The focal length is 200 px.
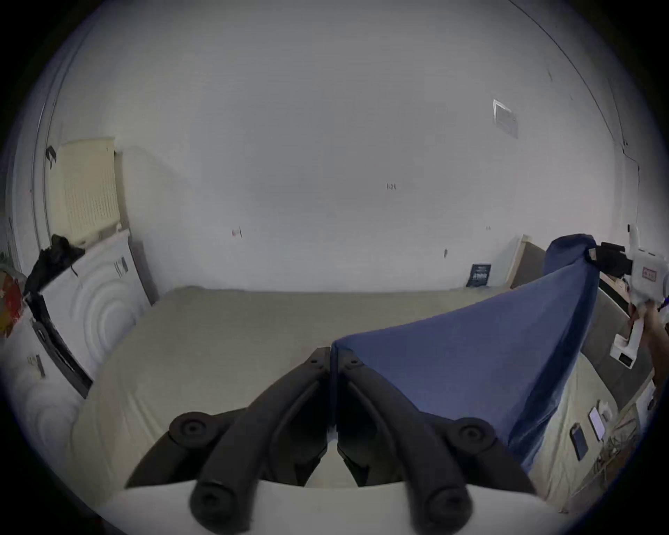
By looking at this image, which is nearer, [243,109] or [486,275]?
[243,109]

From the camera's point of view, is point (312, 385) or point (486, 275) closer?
point (312, 385)

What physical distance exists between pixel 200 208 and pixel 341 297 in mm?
742

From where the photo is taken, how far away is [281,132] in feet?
2.023

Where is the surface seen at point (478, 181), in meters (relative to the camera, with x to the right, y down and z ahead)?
(0.702, -0.422, 0.739)

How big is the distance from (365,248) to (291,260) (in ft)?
1.075

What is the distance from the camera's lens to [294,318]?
0.715 m

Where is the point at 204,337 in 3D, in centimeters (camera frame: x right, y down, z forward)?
(-45.6, 24.2, 56.3)

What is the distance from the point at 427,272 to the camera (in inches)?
36.83

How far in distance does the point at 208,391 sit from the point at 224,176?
0.765m

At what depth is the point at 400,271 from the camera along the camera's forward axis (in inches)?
36.15

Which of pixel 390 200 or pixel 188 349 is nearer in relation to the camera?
pixel 188 349

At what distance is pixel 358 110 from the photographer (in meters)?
0.597

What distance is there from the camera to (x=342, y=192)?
2.438ft

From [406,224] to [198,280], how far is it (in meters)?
1.050

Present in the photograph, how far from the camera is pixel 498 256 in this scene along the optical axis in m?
0.935

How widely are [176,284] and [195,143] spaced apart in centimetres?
73.4

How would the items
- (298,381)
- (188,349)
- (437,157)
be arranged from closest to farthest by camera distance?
(298,381) → (188,349) → (437,157)

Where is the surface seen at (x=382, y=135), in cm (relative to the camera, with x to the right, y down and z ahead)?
(18.5, -52.0, 64.7)

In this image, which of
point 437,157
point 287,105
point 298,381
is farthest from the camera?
point 437,157

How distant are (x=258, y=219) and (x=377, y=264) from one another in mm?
557

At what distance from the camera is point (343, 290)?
93.6 cm

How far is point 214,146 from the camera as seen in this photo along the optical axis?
0.605 meters
